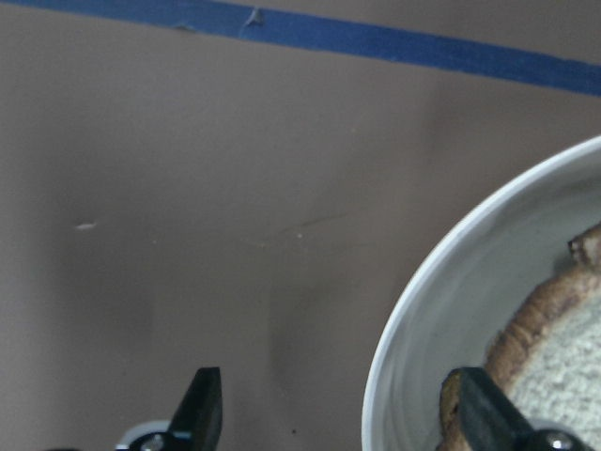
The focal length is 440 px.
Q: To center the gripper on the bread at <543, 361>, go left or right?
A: My answer: right.
